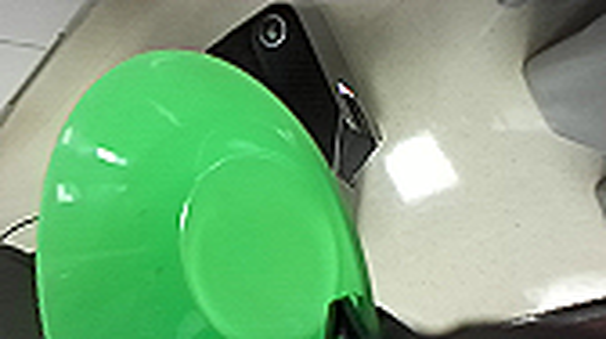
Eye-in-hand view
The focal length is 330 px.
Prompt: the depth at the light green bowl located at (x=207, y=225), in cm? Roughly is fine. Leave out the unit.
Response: 19

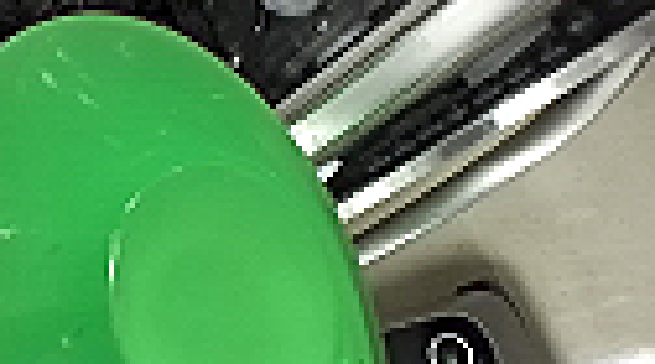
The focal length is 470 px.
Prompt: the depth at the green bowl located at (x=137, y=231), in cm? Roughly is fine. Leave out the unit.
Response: 19

